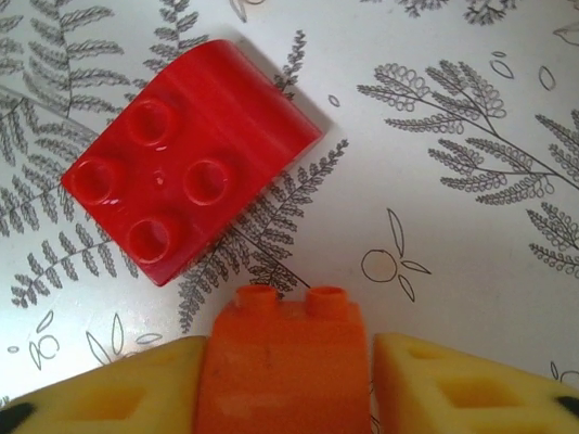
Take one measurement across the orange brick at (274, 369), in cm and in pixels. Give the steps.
Real span ≈ 3.2 cm
Opposite edges: (202, 369), (369, 369)
Apparent span = 369 − 202 = 167 px
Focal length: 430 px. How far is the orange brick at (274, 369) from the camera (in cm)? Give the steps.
Distance = focal length × real span / apparent span = 430 × 3.2 / 167 = 8.2 cm
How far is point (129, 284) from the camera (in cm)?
10.7
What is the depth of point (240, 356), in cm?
8.2
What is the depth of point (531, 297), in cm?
9.8
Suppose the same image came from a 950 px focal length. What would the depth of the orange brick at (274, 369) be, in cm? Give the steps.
Distance = focal length × real span / apparent span = 950 × 3.2 / 167 = 18.2 cm
